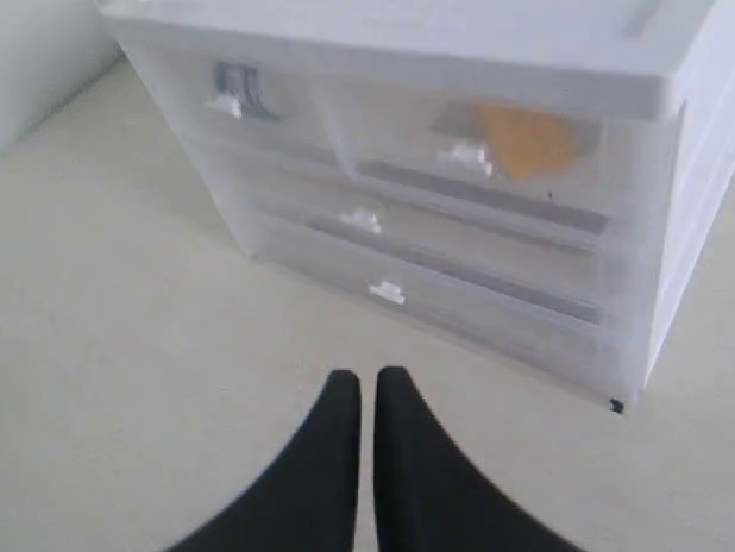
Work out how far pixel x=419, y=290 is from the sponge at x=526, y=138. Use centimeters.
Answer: 17.7cm
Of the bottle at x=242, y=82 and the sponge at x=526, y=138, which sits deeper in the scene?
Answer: The bottle
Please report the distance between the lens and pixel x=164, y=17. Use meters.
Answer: 0.344m
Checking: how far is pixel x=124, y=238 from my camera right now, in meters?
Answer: 0.632m
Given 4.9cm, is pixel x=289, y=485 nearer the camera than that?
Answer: No
